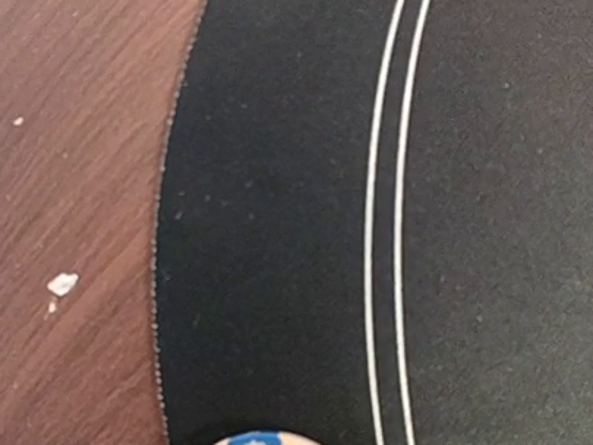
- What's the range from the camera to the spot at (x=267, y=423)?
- 3.8 in
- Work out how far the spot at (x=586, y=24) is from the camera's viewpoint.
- 4.2 in
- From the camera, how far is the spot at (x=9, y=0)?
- 5.0 in
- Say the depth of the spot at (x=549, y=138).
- 4.0 in
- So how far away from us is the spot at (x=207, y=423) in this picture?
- 3.9 in
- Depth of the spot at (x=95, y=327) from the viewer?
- 4.2 in
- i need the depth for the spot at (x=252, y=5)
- 4.5 in
